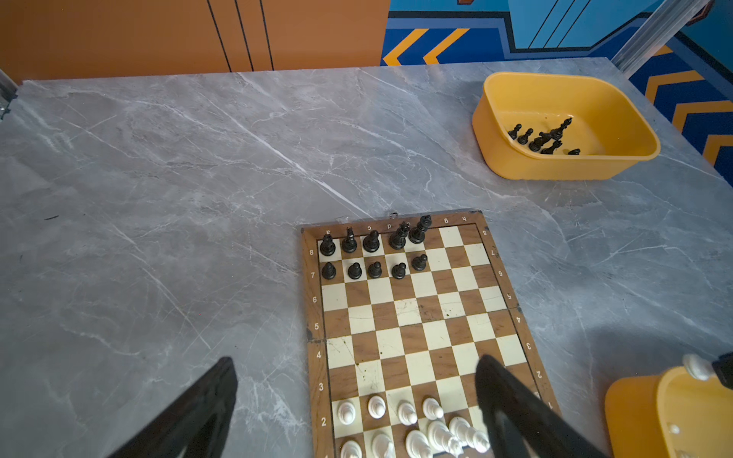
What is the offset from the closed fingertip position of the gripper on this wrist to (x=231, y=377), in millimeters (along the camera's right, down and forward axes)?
(-43, -1, -4)

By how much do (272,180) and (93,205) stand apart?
212mm

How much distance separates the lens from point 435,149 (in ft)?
1.34

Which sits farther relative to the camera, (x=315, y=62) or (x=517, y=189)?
(x=315, y=62)

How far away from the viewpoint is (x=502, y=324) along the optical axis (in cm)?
28.2

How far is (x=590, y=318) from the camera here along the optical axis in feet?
1.02

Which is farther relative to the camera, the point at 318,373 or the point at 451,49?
the point at 451,49

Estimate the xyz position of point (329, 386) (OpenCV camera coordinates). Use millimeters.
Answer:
(-27, 143, 242)

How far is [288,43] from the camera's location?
44.0 centimetres

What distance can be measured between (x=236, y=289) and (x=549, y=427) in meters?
0.29

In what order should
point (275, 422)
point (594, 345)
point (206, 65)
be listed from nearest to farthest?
point (275, 422)
point (594, 345)
point (206, 65)

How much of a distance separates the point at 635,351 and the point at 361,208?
361mm

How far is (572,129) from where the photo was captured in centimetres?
45.4

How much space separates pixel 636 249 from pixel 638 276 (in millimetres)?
41

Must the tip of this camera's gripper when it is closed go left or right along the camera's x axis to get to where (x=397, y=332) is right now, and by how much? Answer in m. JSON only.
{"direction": "right", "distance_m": 0.042}

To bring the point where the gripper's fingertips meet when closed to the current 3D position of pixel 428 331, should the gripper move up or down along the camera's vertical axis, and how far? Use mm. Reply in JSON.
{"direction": "down", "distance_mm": 56}

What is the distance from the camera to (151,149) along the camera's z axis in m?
0.36

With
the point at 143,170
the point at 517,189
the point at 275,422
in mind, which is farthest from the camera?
the point at 517,189

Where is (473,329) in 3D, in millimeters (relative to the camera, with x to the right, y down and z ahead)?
(126, 107, 277)

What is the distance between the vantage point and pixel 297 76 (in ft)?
1.49

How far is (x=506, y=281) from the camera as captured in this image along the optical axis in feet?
1.00

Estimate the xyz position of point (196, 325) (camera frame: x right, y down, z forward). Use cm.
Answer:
(-16.7, 9.9, 26.7)

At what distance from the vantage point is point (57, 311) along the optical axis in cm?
26.1

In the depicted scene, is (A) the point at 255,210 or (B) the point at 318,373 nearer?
(B) the point at 318,373

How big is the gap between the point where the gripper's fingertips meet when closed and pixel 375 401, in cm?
17.4

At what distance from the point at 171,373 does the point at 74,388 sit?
0.269 feet

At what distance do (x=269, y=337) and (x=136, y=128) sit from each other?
1.130 ft
